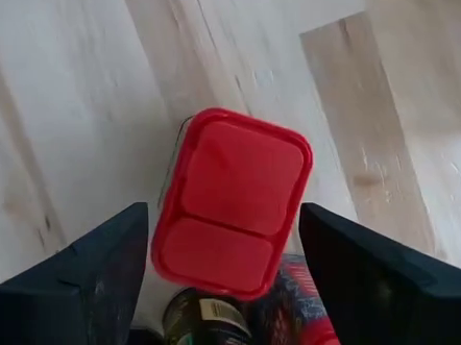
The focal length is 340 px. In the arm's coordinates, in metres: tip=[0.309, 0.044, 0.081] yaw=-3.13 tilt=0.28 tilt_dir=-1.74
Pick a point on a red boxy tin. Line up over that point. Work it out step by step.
Red boxy tin: pixel (244, 161)
Going straight down, the gripper lands at: (222, 209)
Error right in the image ~ 0.007 m
Error up in the image ~ 0.018 m
Image right, in the arm's axes = (cos(yaw), sin(yaw)) = (cos(-3.13), sin(-3.13)) = (-1.000, -0.012)
Image up, in the arm's axes = (-sin(yaw), cos(yaw)) = (0.012, -1.000)
Move = error right * image right + error up * image up = 0.007 * (-1.000, -0.012) + 0.018 * (0.012, -1.000) = (-0.007, -0.018) m
New position = tip + move = (0.309, 0.044) + (-0.007, -0.018) = (0.302, 0.026) m
Length of the move = sqrt((-0.007)**2 + (-0.018)**2) = 0.019 m
Lined up to begin with (within 0.02 m)? 0.019 < 0.02, so yes
